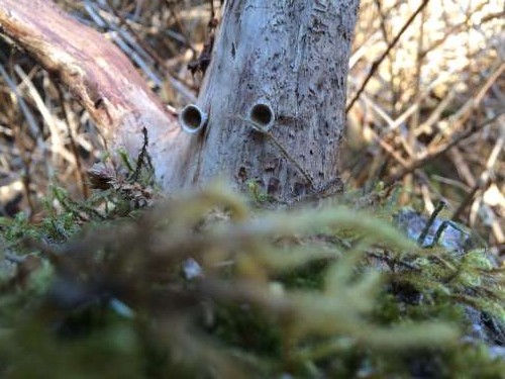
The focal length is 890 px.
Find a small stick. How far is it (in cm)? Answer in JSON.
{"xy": [430, 222], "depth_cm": 17.4}
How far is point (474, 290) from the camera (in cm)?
15.7
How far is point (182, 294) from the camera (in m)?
0.124
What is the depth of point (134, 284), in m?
0.122
